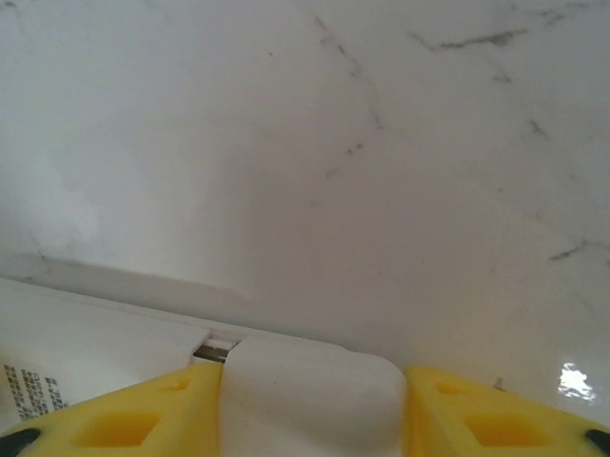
Tell me how far it is between point (91, 403) and the remote at (80, 337).
37 mm.
Which is farther away in this picture, the remote at (80, 337) or point (16, 283)?
Point (16, 283).
please estimate depth for point (422, 296)
88 mm.
Where along the depth axis is point (452, 200), counting from the camera?
79 mm.
How far would I have to move to get from point (452, 200) to point (422, 296) in a straight line?
21 mm.
is point (400, 78) closer than 60 mm to the camera
No.
